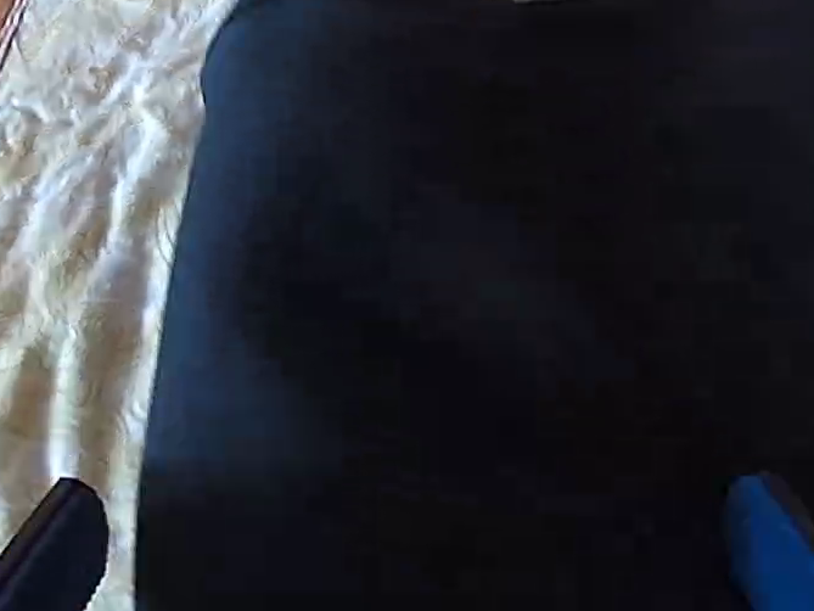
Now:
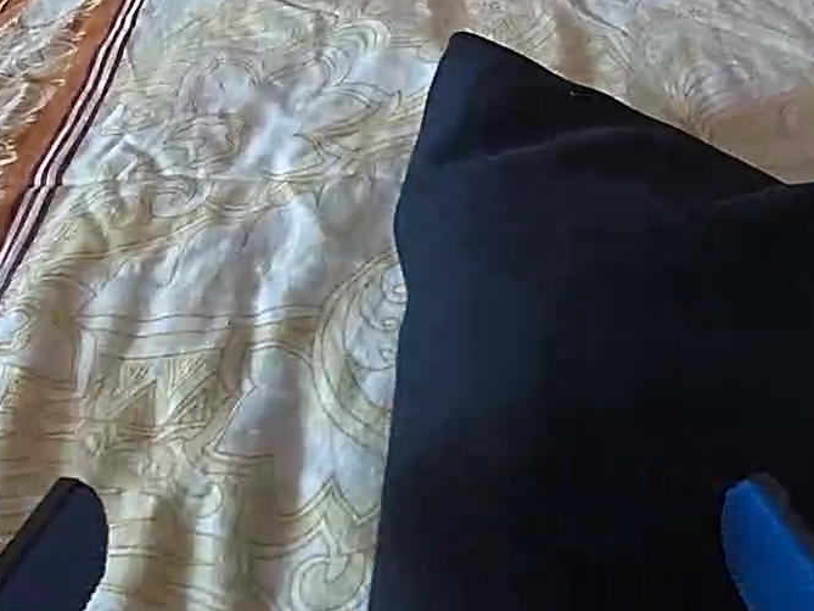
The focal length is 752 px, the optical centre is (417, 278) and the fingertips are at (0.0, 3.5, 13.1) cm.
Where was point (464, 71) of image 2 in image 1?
out of view
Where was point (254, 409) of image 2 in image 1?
[107, 269]
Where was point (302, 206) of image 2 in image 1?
[153, 119]
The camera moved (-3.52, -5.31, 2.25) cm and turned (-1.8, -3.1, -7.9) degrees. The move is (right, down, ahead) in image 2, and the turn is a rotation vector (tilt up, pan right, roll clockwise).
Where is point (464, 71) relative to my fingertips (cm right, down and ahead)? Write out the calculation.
Match in image 1: out of view, so can't triangulate
Depth ≈ 19.0 cm
Right of the camera ≈ 1.2 cm
Down from the camera ≈ -5.4 cm
Offset = (right, down, depth) - fingertips = (1.2, -5.4, 19.0) - (0.0, 3.5, 13.1) = (1.2, -8.9, 5.9) cm
Is that point where the fingertips would close? no
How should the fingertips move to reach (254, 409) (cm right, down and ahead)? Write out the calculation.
Match in image 1: (107, 269)
Lens distortion: large, but it has little effect on this depth
Without the rotation = (107, 269) rotated by (1.8, 3.1, 7.9) degrees = (159, 207)
Parallax in y = 207 - 409 = -202 px
Pixels from centre = 207 - 278 = -71 px
Depth = (focal length * move down - pixels from centre * move ahead) / parallax = (752 * (-5.31) - (-71) * 2.25) / (-202) = (-3993.12 - (-159.75)) / (-202) = -3833.37 / (-202) = 19.0 cm
Right of the camera = (x - centre x) * depth / focal length = (254 - 417) * 19.0 / 752 = -4.1 cm
Down from the camera = (y - centre y) * depth / focal length = (409 - 278) * 19.0 / 752 = 3.3 cm
Offset = (right, down, depth) - fingertips = (-4.1, 3.3, 19.0) - (0.0, 3.5, 13.1) = (-4.1, -0.2, 5.9) cm
Is that point where the fingertips would close? no
